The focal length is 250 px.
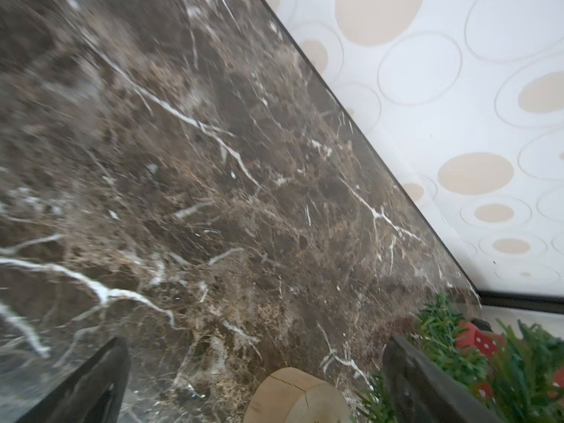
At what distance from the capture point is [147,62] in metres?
0.223

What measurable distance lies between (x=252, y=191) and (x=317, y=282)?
14.0 cm

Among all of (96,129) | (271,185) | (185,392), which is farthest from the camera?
(271,185)

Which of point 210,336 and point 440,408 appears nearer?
point 440,408

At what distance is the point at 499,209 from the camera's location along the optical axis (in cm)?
54.0

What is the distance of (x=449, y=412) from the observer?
7.0cm

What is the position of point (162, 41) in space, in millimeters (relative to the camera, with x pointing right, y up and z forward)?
(-118, 156, 235)

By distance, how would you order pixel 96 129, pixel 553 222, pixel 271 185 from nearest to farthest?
pixel 96 129 < pixel 271 185 < pixel 553 222

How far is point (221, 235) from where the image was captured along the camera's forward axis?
9.89 inches

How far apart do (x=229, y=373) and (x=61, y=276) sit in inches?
6.45

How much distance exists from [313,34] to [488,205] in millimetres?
452

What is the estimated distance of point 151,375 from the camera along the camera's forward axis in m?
0.195

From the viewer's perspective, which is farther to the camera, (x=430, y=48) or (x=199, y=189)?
(x=430, y=48)

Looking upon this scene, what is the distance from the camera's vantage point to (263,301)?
27.6cm

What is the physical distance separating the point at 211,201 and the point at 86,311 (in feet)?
0.427

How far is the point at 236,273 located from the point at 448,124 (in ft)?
1.344

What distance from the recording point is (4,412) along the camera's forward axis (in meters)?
0.139

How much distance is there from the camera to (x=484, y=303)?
0.771m

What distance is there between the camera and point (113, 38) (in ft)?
0.674

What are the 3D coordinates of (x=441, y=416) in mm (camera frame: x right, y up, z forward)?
(41, -50, 72)

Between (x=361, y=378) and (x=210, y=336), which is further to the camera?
(x=361, y=378)

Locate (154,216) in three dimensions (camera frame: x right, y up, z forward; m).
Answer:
(-0.112, -0.004, 0.211)

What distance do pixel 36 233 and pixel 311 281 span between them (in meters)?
0.275
